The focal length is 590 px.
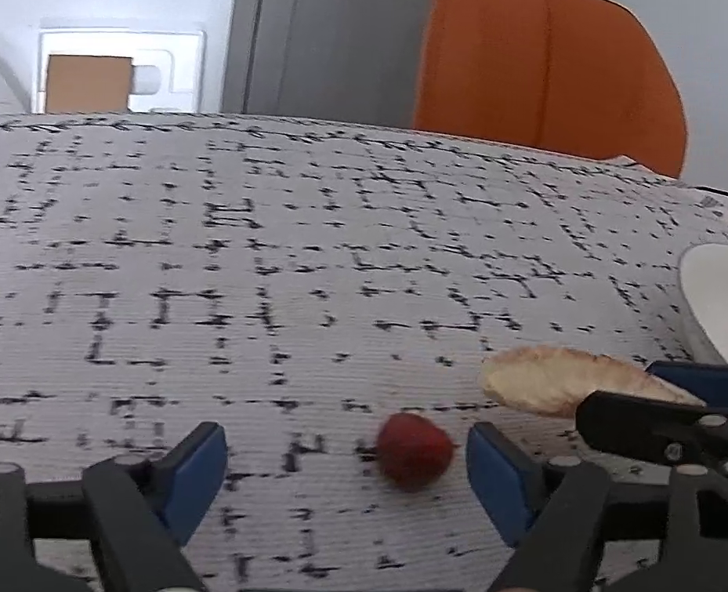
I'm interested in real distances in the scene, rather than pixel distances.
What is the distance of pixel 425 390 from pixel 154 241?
0.142m

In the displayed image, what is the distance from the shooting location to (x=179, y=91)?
1.482 metres

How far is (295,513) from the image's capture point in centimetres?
16.5

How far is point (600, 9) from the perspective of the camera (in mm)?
742

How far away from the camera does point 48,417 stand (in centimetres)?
16.6

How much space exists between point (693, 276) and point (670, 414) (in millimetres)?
174

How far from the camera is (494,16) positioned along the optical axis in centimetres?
65.3

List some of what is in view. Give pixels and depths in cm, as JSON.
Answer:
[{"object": "strawberry", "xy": [416, 451], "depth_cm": 17.3}, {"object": "patterned tablecloth", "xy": [277, 243], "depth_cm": 27.9}]

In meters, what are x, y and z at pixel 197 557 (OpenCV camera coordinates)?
(-0.046, 0.072, 0.145)

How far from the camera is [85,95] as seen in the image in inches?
54.21

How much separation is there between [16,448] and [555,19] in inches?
32.04

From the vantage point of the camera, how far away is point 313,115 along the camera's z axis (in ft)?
5.390

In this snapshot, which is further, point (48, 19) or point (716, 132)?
point (48, 19)

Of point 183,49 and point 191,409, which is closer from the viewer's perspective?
point 191,409

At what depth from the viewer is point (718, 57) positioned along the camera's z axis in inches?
38.34

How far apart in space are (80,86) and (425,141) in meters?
1.300

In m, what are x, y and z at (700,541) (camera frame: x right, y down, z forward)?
(0.047, 0.034, 0.066)

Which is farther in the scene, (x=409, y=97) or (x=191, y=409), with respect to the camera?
(x=409, y=97)
